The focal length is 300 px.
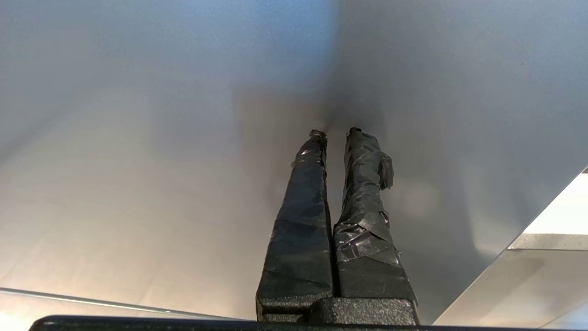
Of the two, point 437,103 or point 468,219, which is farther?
point 468,219

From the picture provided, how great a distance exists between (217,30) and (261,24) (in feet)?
0.05

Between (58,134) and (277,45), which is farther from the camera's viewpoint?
(58,134)

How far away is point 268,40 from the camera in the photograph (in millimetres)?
106

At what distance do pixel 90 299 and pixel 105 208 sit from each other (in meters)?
0.21

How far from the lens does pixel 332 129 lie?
0.430ft

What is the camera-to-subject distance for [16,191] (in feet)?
0.62

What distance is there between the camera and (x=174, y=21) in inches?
4.12

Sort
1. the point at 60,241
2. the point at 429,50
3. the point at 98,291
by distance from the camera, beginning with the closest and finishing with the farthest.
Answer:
the point at 429,50 → the point at 60,241 → the point at 98,291

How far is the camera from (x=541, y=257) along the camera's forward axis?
40.6 cm

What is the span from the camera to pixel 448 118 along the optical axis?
0.12m

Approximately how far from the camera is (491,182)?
5.68 inches

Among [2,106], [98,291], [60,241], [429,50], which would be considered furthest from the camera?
[98,291]

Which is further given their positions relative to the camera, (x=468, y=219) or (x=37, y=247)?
(x=37, y=247)

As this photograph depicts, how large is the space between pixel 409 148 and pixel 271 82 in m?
0.07

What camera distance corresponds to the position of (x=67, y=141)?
15.3 cm

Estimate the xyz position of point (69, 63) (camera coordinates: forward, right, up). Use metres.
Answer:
(0.120, -0.092, 0.043)

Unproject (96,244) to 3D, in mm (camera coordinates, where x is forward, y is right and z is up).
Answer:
(232, -156, -58)

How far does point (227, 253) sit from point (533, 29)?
8.18 inches

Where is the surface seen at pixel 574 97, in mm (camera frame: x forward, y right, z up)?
(110, 103, 27)

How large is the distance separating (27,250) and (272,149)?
258 mm

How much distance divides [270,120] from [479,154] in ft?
0.31

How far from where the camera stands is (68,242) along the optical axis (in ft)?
0.77
